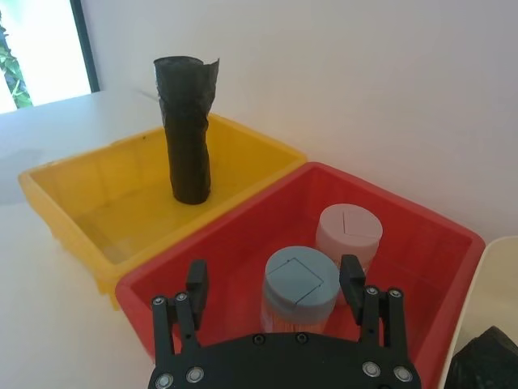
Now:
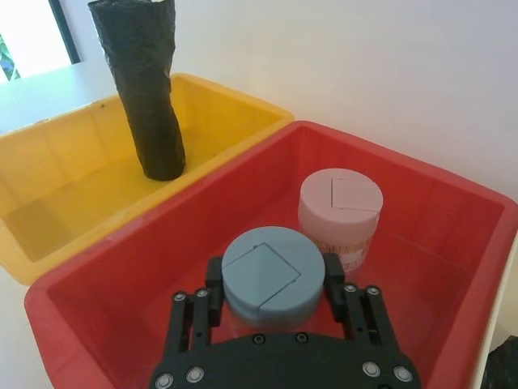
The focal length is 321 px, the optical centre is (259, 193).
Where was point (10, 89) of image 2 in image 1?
[42, 112]
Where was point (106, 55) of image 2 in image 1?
[162, 100]
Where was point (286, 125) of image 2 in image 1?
[302, 165]
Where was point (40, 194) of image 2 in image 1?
[84, 210]
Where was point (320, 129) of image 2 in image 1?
[329, 169]
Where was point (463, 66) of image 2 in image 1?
[443, 129]
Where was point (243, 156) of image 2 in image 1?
[269, 189]
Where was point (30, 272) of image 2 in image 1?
[113, 273]
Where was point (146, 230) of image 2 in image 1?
[197, 245]
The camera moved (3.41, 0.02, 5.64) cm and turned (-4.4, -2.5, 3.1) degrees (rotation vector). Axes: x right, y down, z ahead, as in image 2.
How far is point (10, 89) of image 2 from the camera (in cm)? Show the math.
Match in image 1: (42, 112)
Lens distortion: small
Corrected for the turn = (42, 112) rotated by (4.4, 2.5, -3.1) degrees = (53, 99)
Shift in x = 53 - 10 = 43 px
Pixels from centre = 53 - 259 = -206 px
Depth = (focal length × move right - pixels from centre × move ahead) / shift = (321 × 3.41 - (-206) × 5.64) / 43 = (1094.61 - (-1161.84)) / 43 = 2256.45 / 43 = 52.5 cm
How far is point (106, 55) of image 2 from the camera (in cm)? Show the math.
Match in image 1: (162, 100)
Lens distortion: small
Corrected for the turn = (162, 100) rotated by (4.4, 2.5, -3.1) degrees = (169, 79)
Shift in x = 169 - 106 = 63 px
Pixels from centre = 169 - 259 = -90 px
Depth = (focal length × move right - pixels from centre × move ahead) / shift = (321 × 3.41 - (-90) × 5.64) / 63 = (1094.61 - (-507.6)) / 63 = 1602.21 / 63 = 25.4 cm
